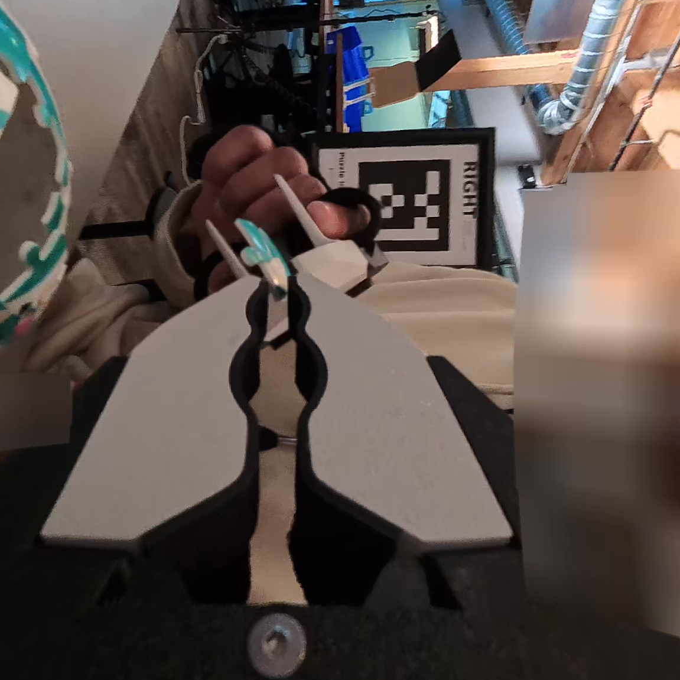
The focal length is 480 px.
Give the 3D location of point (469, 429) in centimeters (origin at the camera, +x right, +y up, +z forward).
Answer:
(2.1, -1.4, 8.3)

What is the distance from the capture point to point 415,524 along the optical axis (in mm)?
68

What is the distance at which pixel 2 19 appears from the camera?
0.313 ft

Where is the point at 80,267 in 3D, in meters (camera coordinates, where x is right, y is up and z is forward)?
(-0.248, 0.070, 0.422)

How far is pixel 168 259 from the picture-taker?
0.332 m

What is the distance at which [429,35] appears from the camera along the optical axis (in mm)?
2541

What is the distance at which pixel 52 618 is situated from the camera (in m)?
0.053

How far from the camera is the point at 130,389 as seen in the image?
0.083 metres

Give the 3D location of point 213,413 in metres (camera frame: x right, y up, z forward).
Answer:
(-0.022, -0.012, 0.080)

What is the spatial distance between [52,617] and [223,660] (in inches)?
0.85

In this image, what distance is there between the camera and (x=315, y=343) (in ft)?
0.324

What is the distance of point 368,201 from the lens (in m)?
0.229

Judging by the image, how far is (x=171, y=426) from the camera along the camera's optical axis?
77mm
